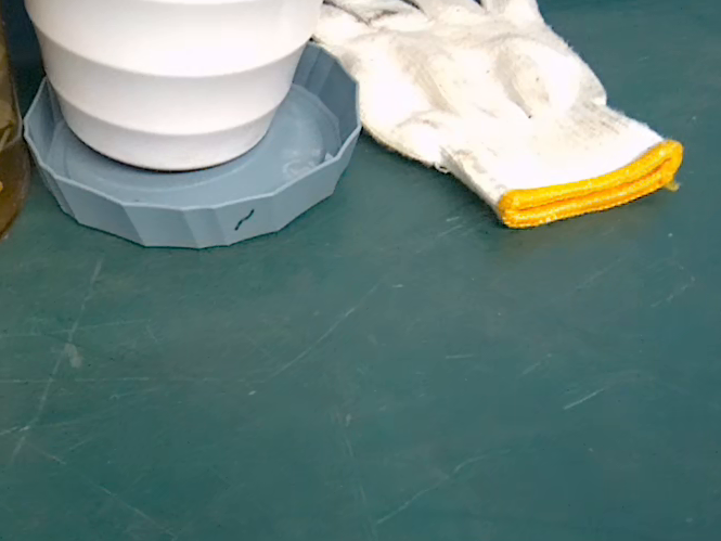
I'm wondering how far the spot at pixel (x=535, y=507) is from the spot at pixel (x=166, y=156). (Unit: centimeters) A rough figure will do. Return JSON.
Answer:
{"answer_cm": 15}
Compute the depth of the spot at pixel (x=209, y=17) in camera coordinates. (Unit: centimeters) A rough figure will do. Return JSON.
Answer:
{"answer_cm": 22}
The spot at pixel (x=209, y=17) is how far from the spot at pixel (x=292, y=540), in centimeters? A rough figure will do. Return JSON.
Answer:
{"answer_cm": 14}
I'd like the distance from the camera to the spot at pixel (x=292, y=540). (Unit: centimeters) A rough figure will do. Return JSON.
Answer:
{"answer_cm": 18}
How far is the spot at pixel (x=113, y=327) from the spot at pixel (x=90, y=145), in centimeters? A rough figure will do. Return JSON.
Answer:
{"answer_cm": 7}
Camera-wise, the spot at pixel (x=374, y=434) or the spot at pixel (x=166, y=156), which is closer? Return JSON.
Answer:
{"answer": "spot at pixel (x=374, y=434)"}
Say how much deeper the spot at pixel (x=90, y=145) sits than the spot at pixel (x=113, y=327). (Unit: centimeters) A rough figure will do. Return JSON.
Answer:
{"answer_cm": 4}
At what distance from the camera does the spot at pixel (x=535, y=507) appear, in centimeters? A rough figure will do. Return JSON.
Answer:
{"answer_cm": 20}
